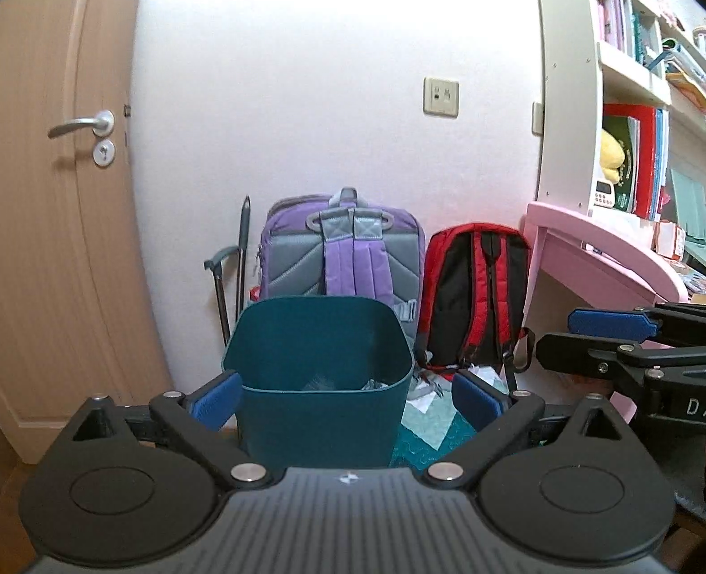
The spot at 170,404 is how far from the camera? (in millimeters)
80 millimeters.
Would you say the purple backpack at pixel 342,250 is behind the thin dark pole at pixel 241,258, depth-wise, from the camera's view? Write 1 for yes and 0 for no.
0
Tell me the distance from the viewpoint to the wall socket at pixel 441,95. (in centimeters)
Roughly 66.2 centimeters from the viewpoint.
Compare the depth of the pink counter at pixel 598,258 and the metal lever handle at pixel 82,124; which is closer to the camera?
Should be the metal lever handle.
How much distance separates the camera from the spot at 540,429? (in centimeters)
Looks like 8.0 centimeters.
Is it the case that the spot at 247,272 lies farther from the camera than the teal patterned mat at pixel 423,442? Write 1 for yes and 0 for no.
1
